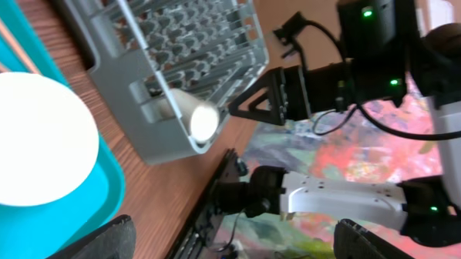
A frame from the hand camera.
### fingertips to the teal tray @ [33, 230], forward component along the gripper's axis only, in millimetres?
~115 mm

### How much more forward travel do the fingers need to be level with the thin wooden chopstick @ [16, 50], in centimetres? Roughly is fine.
~20 cm

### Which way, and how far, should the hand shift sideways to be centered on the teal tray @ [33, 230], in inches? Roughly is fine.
8 in left

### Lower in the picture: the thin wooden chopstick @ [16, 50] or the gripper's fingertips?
the gripper's fingertips

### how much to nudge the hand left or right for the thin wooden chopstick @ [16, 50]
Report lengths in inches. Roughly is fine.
9 in left

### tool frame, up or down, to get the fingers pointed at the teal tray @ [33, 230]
down

